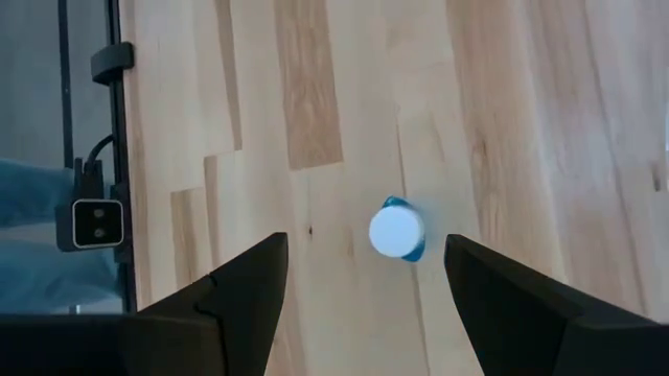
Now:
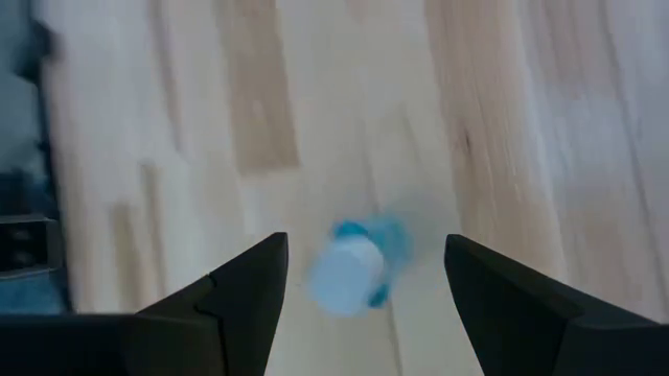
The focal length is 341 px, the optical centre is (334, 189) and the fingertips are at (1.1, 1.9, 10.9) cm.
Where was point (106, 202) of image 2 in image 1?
[170, 190]
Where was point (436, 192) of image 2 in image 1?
[457, 188]
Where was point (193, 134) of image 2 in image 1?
[251, 132]
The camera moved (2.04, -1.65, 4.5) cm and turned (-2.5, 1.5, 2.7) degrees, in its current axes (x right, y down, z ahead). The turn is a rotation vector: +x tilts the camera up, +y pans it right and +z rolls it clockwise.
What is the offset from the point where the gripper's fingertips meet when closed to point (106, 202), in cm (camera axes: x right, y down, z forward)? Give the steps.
Match in image 1: (170, 190)
Lens distortion: small
With the camera's turn undone = (170, 190) rotated by (2.5, -1.5, -2.7) degrees = (159, 183)
Disparity in x = 159 − 106 = 53 px
Pixels from centre = 159 − 334 = -175 px
Depth = (focal length × move right − pixels from centre × move ahead) / disparity = (341 × 2.04 − (-175) × 4.5) / 53 = (695.64 − (-787.5)) / 53 = 1483.14 / 53 = 28.0 cm
Right of the camera ≈ -19.0 cm
Down from the camera ≈ 1.1 cm
Offset = (right, down, depth) − fingertips = (-19.0, 1.1, 28.0) − (1.1, 1.9, 10.9) = (-20.1, -0.8, 17.1) cm
If I closed now, would that point be between the fingertips? no
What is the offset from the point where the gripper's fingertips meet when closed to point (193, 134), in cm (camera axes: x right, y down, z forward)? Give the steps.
Match in image 1: (251, 132)
Lens distortion: small
With the camera's turn undone = (251, 132) rotated by (2.5, -1.5, -2.7) degrees = (238, 120)
Disparity in x = 238 − 193 = 45 px
Pixels from centre = 238 − 334 = -96 px
Depth = (focal length × move right − pixels from centre × move ahead) / disparity = (341 × 2.04 − (-96) × 4.5) / 45 = (695.64 − (-432)) / 45 = 1127.64 / 45 = 25.1 cm
Right of the camera = (x − centre x) × depth / focal length = (193 − 334) × 25.1 / 341 = -10.4 cm
Down from the camera = (y − centre y) × depth / focal length = (134 − 189) × 25.1 / 341 = -4.0 cm
Offset = (right, down, depth) − fingertips = (-10.4, -4.0, 25.1) − (1.1, 1.9, 10.9) = (-11.5, -5.9, 14.2) cm
If I closed now, would that point be between the fingertips? no
